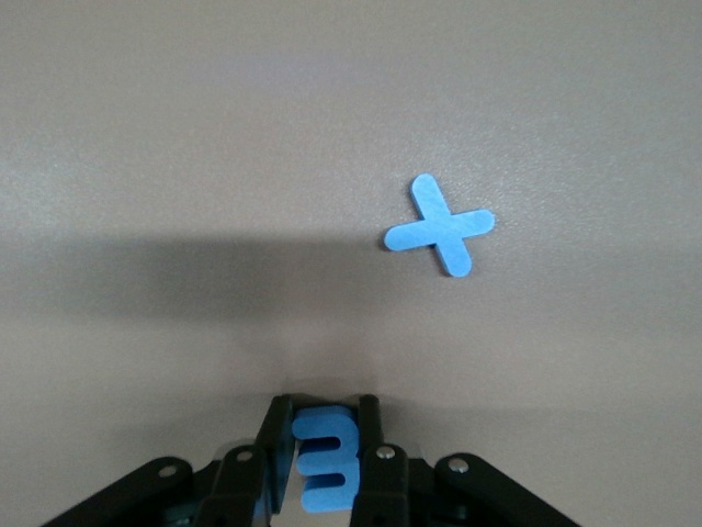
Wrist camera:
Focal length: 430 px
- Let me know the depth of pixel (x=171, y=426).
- I'd say 0.156 m.
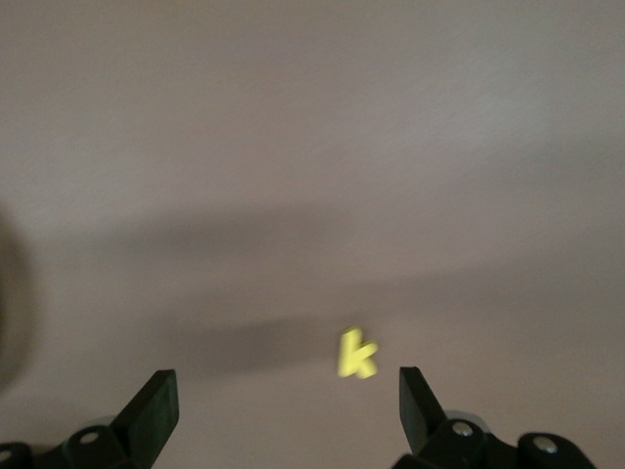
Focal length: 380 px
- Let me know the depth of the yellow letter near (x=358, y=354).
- I'd say 0.269 m.
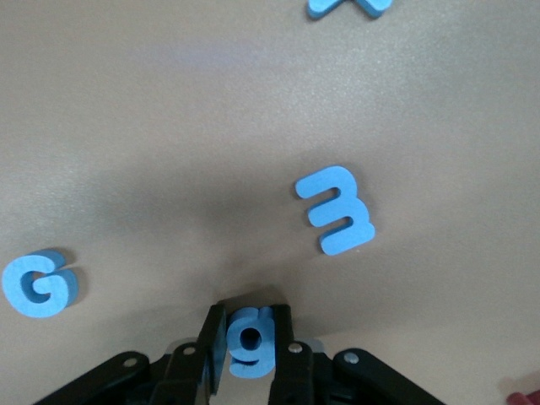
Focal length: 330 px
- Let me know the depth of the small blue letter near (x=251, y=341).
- I'd say 0.152 m.
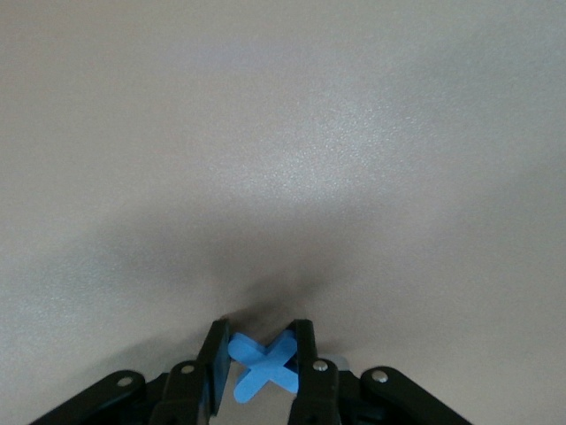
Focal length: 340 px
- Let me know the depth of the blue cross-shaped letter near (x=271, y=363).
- I'd say 0.147 m.
